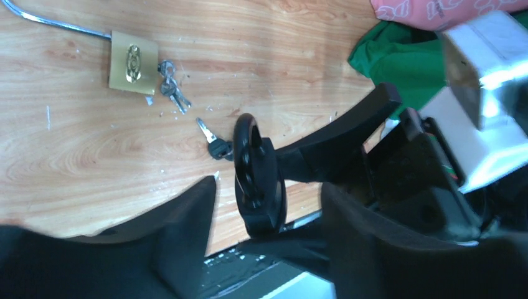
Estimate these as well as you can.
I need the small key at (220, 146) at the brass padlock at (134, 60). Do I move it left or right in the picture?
left

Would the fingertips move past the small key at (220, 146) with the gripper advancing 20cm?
yes

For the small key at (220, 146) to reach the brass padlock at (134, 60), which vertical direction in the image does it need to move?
up

